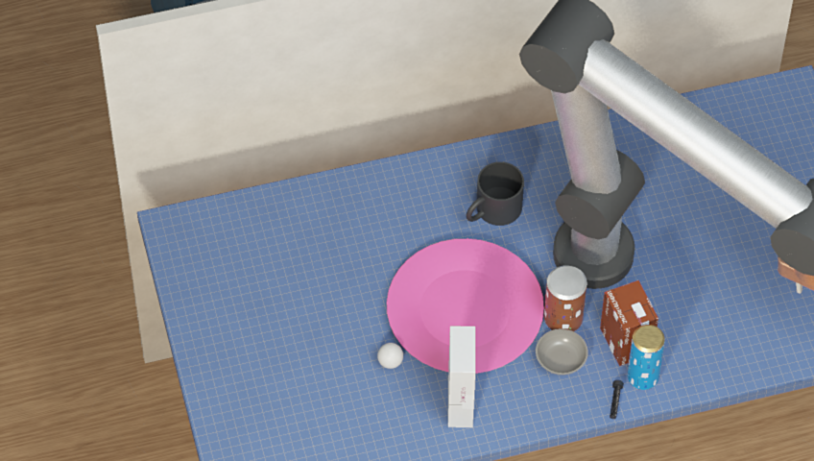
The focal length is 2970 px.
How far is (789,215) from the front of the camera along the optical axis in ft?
15.074

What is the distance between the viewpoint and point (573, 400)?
4950 millimetres

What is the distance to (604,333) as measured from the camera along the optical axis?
5.008 metres

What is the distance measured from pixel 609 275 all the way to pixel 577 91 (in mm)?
469

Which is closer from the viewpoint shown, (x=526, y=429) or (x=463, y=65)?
(x=526, y=429)

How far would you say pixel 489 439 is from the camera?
16.110ft

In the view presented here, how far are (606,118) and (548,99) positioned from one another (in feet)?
2.243

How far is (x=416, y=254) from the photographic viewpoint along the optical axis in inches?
200.11

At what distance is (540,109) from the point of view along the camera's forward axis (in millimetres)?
5466

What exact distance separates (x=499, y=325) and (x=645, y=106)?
585 millimetres

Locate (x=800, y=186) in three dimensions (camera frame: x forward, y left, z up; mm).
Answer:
(4608, -609, 68)

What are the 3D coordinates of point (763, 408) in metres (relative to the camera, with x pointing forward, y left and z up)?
(5.814, -0.698, -0.348)

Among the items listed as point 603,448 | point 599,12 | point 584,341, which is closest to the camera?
point 599,12

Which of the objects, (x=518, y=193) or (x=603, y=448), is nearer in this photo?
(x=518, y=193)

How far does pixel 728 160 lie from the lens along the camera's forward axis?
459.8cm

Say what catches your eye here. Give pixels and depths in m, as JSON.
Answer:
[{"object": "box", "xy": [461, 376], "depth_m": 4.778}, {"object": "bolt", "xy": [615, 398], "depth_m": 4.936}]

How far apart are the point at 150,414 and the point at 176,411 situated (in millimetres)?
51

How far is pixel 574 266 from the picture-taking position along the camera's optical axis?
16.561 feet
